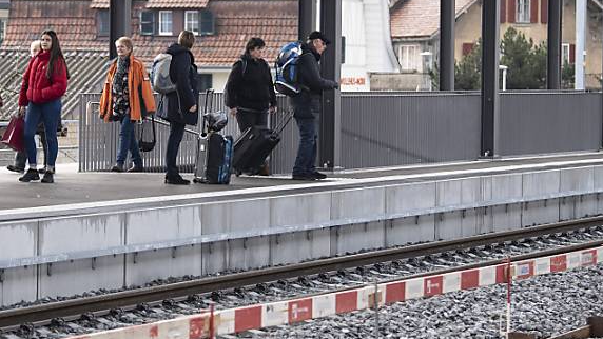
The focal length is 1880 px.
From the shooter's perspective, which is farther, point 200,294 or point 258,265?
point 258,265

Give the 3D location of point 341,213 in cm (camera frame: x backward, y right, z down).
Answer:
(-2046, 43, 48)

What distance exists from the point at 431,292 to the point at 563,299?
435 centimetres

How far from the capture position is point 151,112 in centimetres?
2225

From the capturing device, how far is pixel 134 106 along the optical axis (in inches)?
865

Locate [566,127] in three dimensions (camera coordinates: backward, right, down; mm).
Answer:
(-31963, 4511, -708)

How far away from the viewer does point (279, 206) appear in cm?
1931

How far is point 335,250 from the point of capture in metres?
20.7

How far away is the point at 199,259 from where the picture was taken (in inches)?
723

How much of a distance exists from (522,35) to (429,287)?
65.8m

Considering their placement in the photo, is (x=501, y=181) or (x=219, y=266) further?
(x=501, y=181)

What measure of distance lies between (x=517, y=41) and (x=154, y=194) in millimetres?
58524

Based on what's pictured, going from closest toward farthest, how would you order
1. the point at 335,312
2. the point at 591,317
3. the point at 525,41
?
the point at 335,312 → the point at 591,317 → the point at 525,41

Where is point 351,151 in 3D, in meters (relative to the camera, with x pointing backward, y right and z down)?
(-24.88, 0.66, -0.24)

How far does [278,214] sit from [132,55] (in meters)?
3.66

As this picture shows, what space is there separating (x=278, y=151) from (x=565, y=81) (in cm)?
5445

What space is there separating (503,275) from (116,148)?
9.79 metres

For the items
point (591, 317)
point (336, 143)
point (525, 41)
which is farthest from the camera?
point (525, 41)

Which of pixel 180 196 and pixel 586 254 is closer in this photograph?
pixel 586 254

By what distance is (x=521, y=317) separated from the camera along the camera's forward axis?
16.0 m

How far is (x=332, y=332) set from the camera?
1446 cm

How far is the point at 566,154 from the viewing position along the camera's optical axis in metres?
31.5

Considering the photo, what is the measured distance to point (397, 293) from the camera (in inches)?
508
